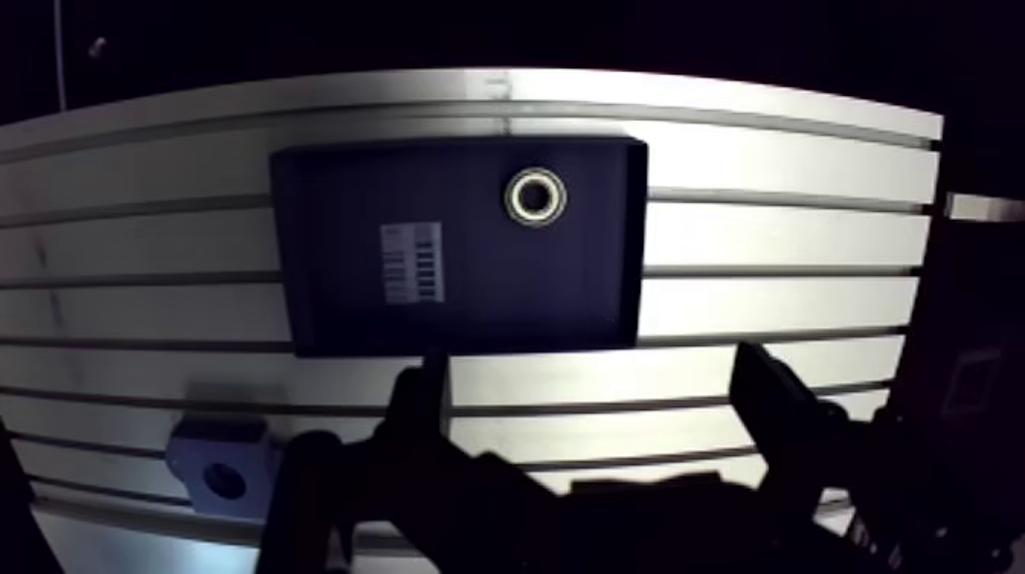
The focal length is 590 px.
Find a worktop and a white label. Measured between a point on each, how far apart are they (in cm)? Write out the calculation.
Worktop: at (792, 167), depth ≈ 34.1 cm
White label: at (408, 263), depth ≈ 35.1 cm
Gap in the image plane ≈ 25.5 cm
Depth gap = 35.1 - 34.1 = 1.0 cm
Total distance = √(gap in the image plane² + depth gap²) = √(25.5² + 1.0²) = 25.5 cm
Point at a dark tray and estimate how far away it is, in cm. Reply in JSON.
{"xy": [456, 313], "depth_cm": 36.3}
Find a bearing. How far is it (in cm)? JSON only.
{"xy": [536, 193], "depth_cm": 33.5}
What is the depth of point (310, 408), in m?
0.402
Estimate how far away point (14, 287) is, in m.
0.355
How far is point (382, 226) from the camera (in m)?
0.343
